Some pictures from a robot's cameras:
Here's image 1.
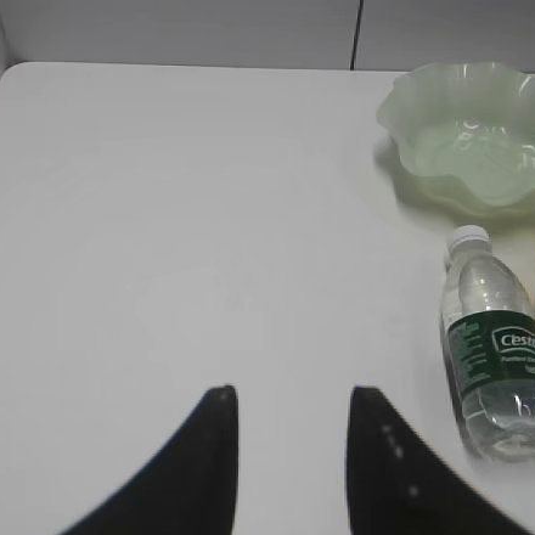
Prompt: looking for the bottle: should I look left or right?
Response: right

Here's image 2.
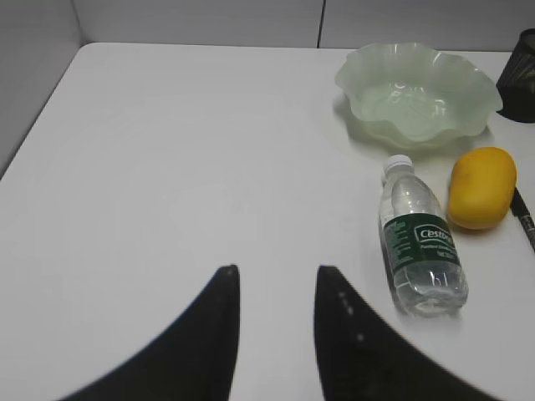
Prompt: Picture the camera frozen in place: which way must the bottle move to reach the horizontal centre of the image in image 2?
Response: left

